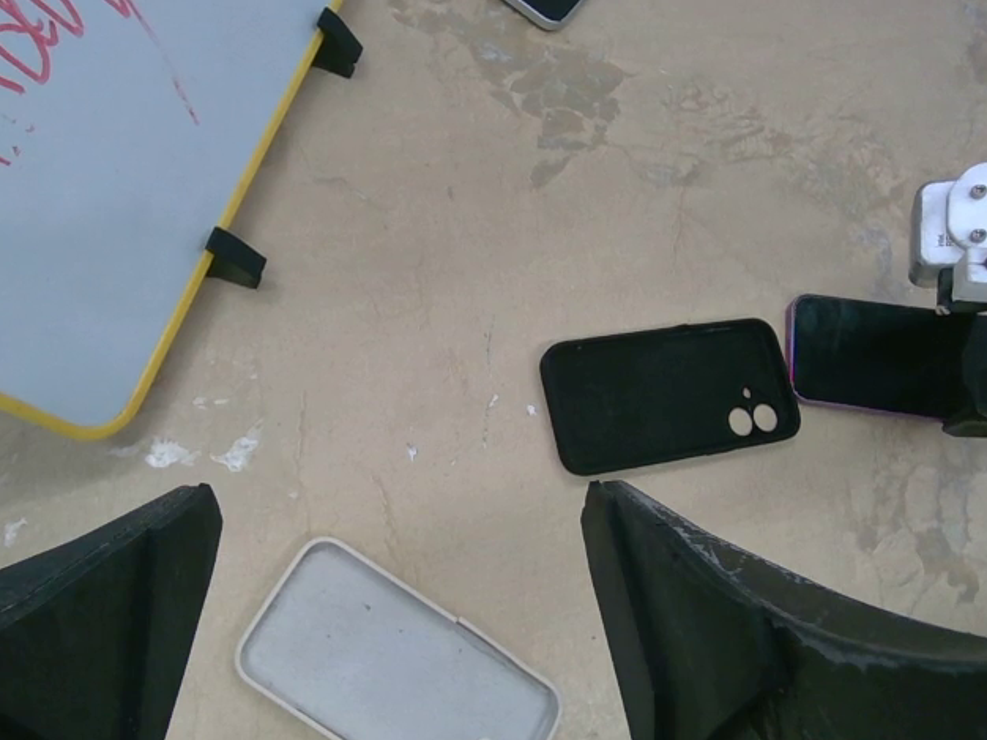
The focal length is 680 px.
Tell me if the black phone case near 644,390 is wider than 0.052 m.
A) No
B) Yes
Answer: B
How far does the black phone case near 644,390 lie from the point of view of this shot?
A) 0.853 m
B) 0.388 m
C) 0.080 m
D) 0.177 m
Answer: B
